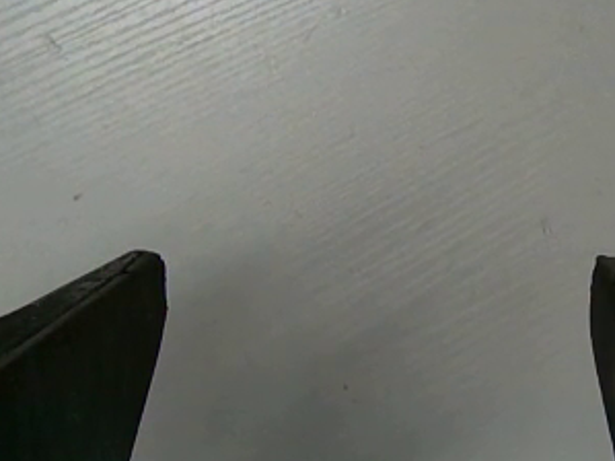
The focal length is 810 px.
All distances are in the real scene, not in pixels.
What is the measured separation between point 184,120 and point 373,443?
0.139m

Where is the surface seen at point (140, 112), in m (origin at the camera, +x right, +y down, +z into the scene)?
(-0.056, -0.041, 0.284)

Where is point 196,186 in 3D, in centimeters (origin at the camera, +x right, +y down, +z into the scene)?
(-3.8, -1.6, 29.0)

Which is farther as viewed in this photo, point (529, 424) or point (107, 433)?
point (529, 424)

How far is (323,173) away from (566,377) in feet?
0.419

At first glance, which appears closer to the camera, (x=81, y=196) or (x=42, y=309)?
(x=42, y=309)

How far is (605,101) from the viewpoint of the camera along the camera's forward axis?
304 mm

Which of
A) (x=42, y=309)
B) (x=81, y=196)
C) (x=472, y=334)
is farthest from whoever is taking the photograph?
(x=472, y=334)

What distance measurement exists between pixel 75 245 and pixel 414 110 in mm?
129

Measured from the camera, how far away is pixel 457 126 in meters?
0.298

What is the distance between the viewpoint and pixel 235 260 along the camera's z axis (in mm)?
295

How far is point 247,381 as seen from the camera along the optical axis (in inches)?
11.86

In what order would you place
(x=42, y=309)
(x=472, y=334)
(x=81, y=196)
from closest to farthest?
(x=42, y=309), (x=81, y=196), (x=472, y=334)

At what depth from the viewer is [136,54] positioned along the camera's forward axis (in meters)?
0.281

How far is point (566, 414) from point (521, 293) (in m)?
0.055

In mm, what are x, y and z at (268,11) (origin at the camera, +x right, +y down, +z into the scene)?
(-13, -77, 284)

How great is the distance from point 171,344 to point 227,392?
27 millimetres

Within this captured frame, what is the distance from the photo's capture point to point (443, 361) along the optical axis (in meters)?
0.310

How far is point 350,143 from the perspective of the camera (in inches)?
11.57

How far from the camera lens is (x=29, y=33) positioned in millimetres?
276

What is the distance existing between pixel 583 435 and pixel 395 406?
8.0cm

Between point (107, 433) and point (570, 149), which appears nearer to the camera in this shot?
point (107, 433)

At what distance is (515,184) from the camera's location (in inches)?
11.96
